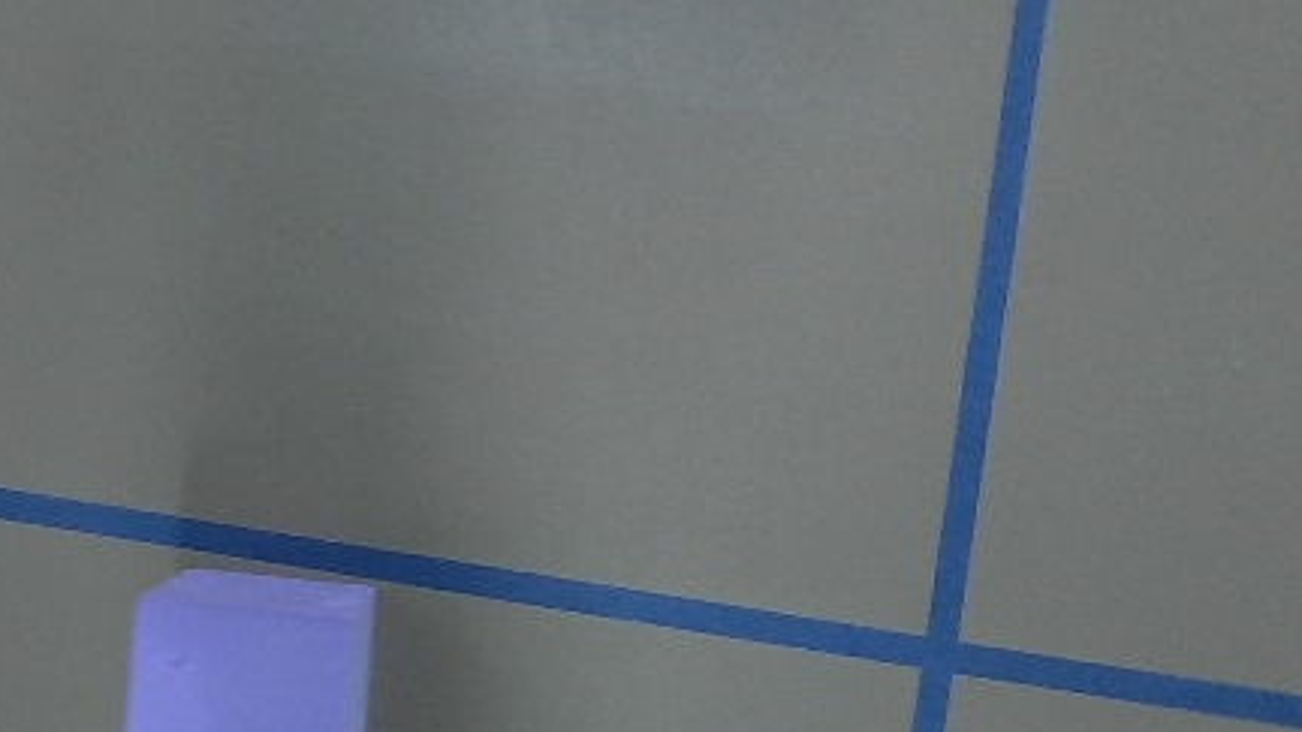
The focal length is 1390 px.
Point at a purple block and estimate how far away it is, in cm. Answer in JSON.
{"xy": [245, 664], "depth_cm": 39.6}
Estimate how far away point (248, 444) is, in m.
0.479
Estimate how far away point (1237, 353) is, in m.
0.466
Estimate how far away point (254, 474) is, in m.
0.479
